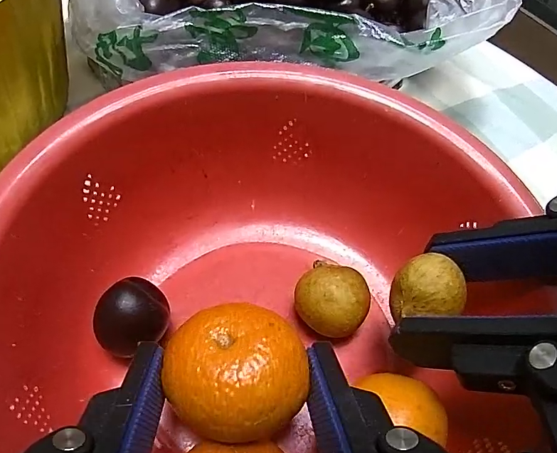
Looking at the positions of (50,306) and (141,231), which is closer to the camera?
(50,306)

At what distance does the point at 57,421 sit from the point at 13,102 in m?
0.136

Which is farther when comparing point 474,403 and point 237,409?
point 474,403

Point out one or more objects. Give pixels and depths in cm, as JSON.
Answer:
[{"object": "red colander", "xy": [176, 187], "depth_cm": 17.3}, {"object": "mandarin", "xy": [237, 372], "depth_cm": 10.1}, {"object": "single cherry", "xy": [131, 316], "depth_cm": 13.1}]

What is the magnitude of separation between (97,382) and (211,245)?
7.3 cm

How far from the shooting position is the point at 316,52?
0.197 meters

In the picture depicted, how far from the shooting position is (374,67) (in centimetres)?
19.9

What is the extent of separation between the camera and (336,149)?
176mm

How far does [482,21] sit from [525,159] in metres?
0.096

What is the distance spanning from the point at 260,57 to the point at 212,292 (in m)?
0.111

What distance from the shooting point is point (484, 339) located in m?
0.101

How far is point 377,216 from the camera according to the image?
0.586 ft

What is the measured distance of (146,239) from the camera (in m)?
0.169

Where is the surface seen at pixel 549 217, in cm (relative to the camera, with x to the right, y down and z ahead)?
(8.3, -0.4, 11.5)

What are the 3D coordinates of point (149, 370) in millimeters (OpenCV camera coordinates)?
(-32, 36, 102)

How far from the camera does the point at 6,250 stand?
11.4 centimetres

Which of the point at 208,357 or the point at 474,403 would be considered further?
the point at 474,403

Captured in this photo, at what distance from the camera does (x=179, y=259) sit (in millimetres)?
174
